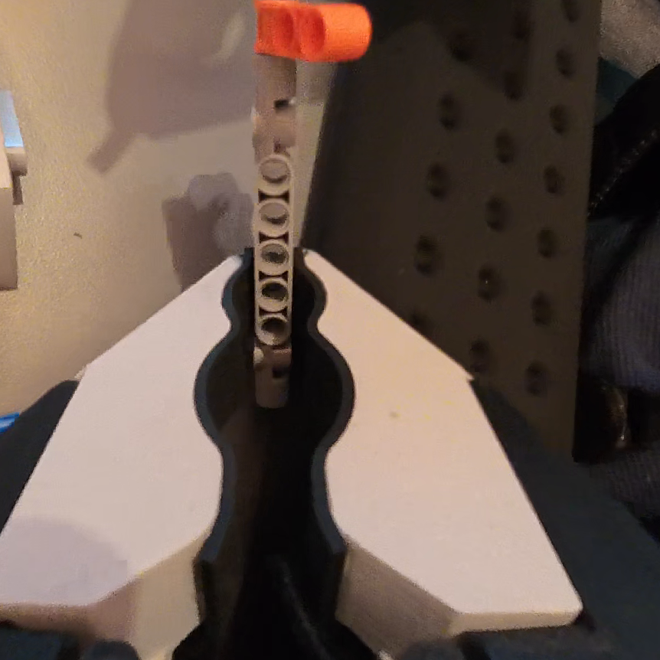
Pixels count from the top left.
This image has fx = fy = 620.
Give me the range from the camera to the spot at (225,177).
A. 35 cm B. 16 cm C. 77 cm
B

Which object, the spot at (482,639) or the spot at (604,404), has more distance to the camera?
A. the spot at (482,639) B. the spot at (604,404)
B

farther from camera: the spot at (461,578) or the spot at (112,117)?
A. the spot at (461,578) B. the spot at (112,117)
B

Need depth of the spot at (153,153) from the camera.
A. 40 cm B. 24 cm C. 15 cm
C

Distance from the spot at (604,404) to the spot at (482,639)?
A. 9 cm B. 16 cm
B

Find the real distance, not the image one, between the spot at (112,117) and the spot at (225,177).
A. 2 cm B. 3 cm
B

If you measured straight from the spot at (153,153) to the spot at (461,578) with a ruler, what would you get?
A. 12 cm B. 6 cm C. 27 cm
A

